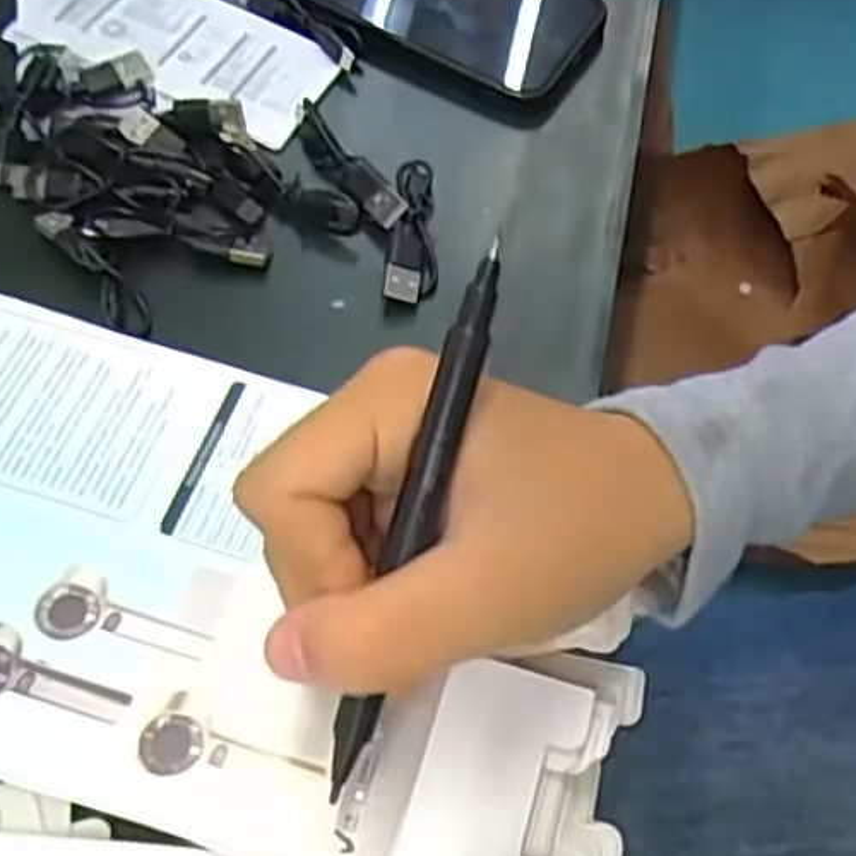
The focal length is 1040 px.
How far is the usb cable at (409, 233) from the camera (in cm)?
37.7
